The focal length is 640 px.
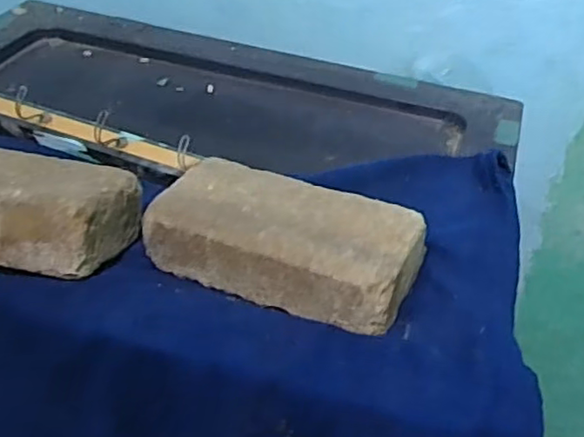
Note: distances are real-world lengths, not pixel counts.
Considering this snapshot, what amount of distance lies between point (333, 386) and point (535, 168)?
55.0 cm

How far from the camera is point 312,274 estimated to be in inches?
18.39

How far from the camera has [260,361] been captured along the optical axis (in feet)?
1.471

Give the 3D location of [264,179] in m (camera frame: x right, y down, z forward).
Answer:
(-0.022, -0.033, 0.547)

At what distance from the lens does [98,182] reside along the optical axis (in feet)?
1.725

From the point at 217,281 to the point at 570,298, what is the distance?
643 mm

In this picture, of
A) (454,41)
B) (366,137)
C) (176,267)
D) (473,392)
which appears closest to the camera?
(473,392)

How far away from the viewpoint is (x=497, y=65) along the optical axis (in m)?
0.793

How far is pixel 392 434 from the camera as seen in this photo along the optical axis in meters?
0.423

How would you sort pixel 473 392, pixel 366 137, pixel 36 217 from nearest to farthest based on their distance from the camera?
pixel 473 392 → pixel 36 217 → pixel 366 137

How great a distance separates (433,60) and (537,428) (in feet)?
1.746

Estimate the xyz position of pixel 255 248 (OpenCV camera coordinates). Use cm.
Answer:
(-2.6, 2.3, 48.2)

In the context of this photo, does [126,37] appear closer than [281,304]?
No

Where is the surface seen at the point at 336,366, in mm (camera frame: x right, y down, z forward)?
(31, 102, 444)

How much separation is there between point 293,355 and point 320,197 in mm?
142

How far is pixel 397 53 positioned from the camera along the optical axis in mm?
832

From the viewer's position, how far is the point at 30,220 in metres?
0.480

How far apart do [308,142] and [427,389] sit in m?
0.356

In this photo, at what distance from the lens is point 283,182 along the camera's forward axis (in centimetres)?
54.3

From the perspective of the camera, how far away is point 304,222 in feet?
1.654

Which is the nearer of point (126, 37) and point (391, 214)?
point (391, 214)

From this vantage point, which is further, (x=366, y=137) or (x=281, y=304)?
(x=366, y=137)

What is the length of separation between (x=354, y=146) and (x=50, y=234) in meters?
0.348
